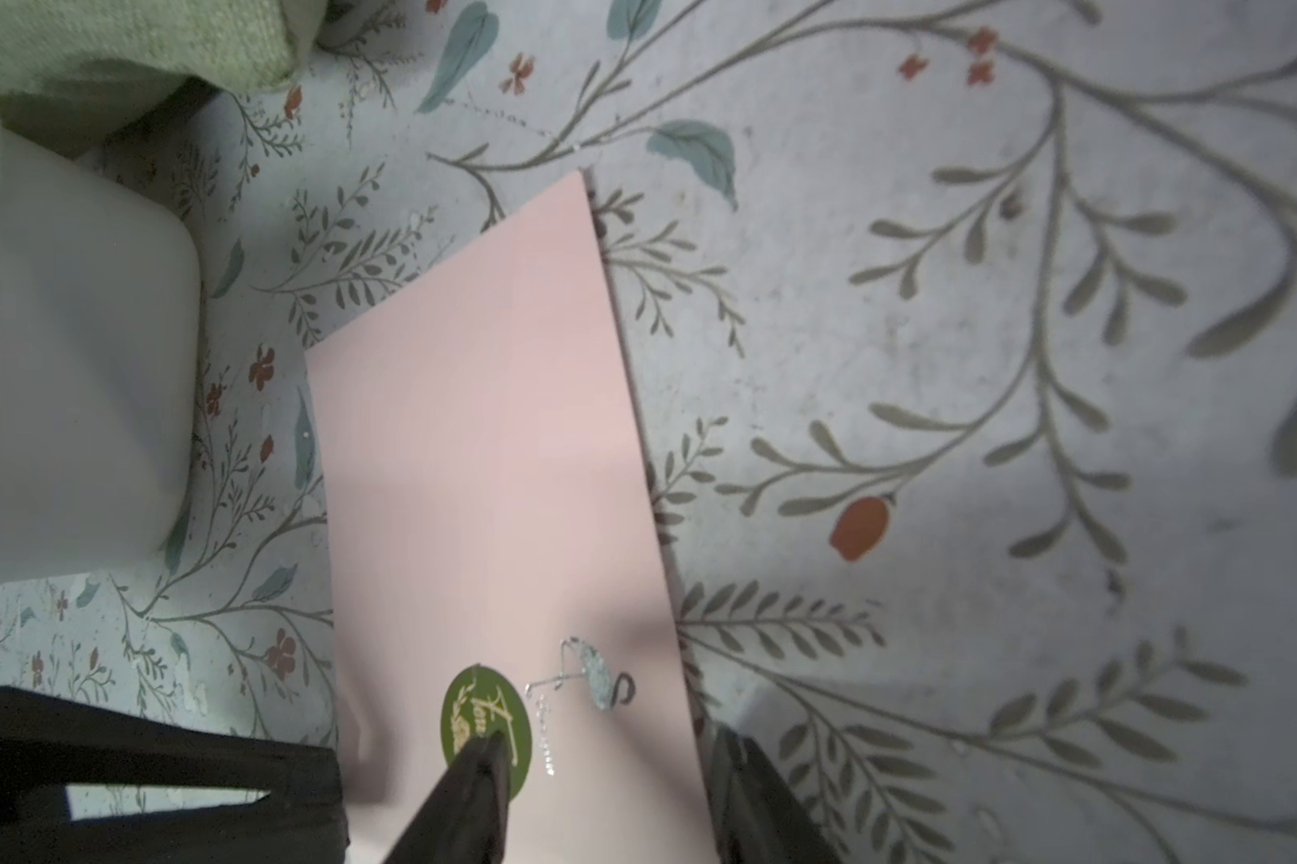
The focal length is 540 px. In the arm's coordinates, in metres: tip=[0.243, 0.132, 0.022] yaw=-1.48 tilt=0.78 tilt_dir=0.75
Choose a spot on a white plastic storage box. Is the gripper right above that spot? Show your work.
White plastic storage box: at (80, 395)
Spot straight below the gripper: (648, 746)
Offset right in the image ≈ -0.185 m
Offset up in the image ≈ 0.081 m
Image right, in the arm's axes = (cos(yaw), sin(yaw)) = (cos(-1.48), sin(-1.48)) = (0.091, -0.996)
Image up, in the arm's axes = (-sin(yaw), cos(yaw)) = (0.996, 0.091)
Move = offset right · image right + offset up · image up = -0.185 · (0.091, -0.996) + 0.081 · (0.996, 0.091) = (0.064, 0.192) m
Goal = tip + move = (0.243, 0.132) + (0.064, 0.192) = (0.307, 0.324) m
Length of the move = √(0.064² + 0.192²) = 0.202 m
Lined up (within 0.02 m)? 0.202 ≥ 0.02, so no
